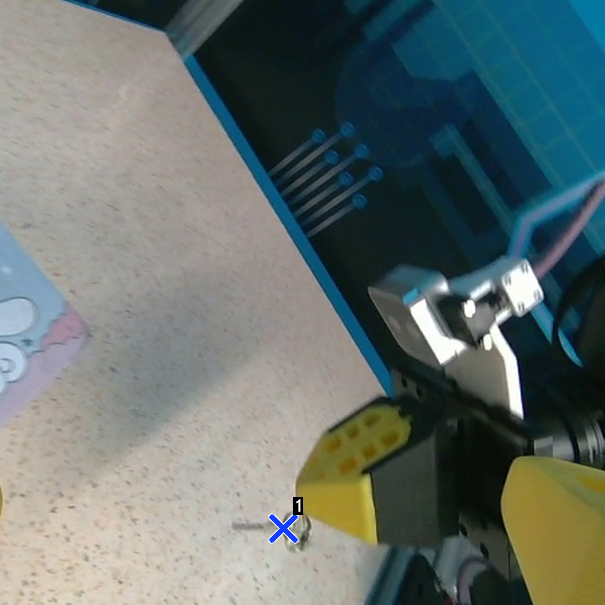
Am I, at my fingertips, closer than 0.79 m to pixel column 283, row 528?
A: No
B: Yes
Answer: B
